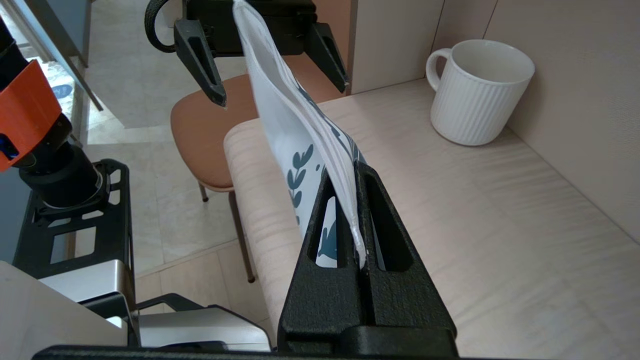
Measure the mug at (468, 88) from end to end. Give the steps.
Real size ≈ 12.8 cm
Endpoints: (441, 135), (496, 41)
Apparent size = √((496 - 441)² + (135 - 41)²) = 109 px
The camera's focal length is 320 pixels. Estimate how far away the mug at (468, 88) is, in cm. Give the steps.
Distance = focal length · real size / apparent size = 320 · 12.8 / 109 = 37.6 cm
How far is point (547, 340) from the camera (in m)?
0.254
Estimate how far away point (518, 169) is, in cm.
38.6
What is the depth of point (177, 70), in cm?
209.6
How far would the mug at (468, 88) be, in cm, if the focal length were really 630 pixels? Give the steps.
Distance = focal length · real size / apparent size = 630 · 12.8 / 109 = 74.0 cm
